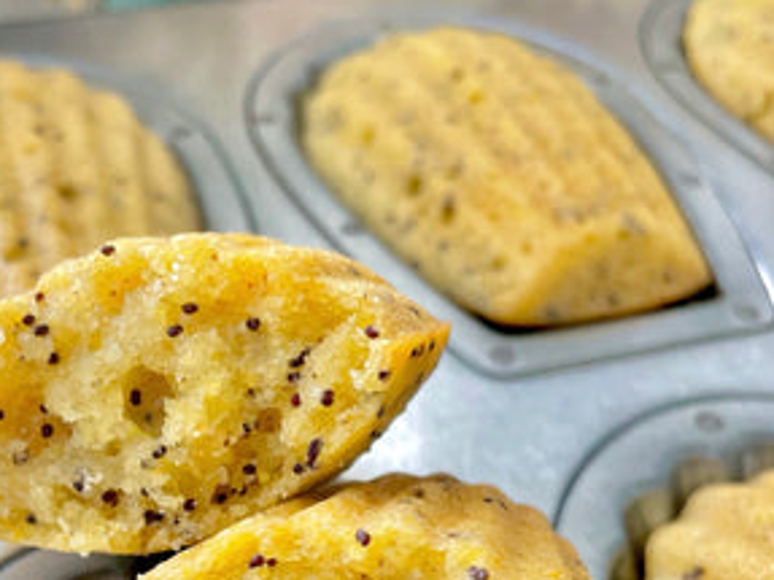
From where the picture was taken, the shell-shaped mold @ 508,192 is about 8.0 inches away.
Comparing the surface at 125,484 and the surface at 17,192, the more distant object is the surface at 17,192.
From the viewpoint of this photo, the surface at 581,236 is 7.9 inches away.
The distance from the camera to the surface at 273,152 is 8.6 inches.
Taking depth into account, the surface at 581,236 and the shell-shaped mold @ 508,192 are 0.4 inches apart.
A string stretched from the surface at 17,192 to the surface at 273,152 would measure 1.4 inches.
